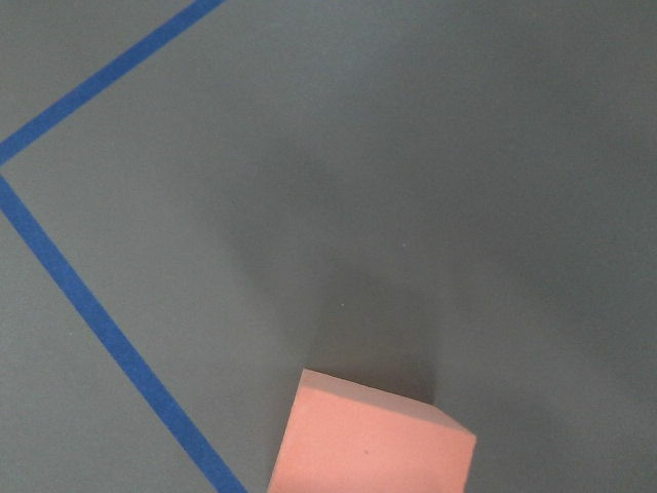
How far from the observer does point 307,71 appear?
0.24 meters

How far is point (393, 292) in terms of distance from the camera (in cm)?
22.8

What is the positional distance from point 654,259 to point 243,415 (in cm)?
21.1

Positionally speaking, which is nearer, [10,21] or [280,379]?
[280,379]

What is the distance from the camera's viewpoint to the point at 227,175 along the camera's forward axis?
0.775 feet

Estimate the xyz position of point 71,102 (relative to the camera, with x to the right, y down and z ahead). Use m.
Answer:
(-0.130, -0.074, 0.240)

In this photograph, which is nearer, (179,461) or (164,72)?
(179,461)

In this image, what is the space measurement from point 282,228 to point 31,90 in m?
0.15

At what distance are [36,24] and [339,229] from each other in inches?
7.52

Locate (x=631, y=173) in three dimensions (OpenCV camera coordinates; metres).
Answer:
(0.153, -0.038, 0.239)

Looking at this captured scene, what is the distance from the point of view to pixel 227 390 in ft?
0.72

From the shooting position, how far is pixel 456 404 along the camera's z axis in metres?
0.22

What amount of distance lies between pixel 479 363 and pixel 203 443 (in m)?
0.13

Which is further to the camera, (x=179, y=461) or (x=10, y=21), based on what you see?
(x=10, y=21)

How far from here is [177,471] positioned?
215mm

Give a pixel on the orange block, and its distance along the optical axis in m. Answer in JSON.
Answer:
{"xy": [370, 435], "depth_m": 0.159}

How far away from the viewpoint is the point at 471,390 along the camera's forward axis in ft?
0.73

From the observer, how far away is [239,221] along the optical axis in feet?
0.76
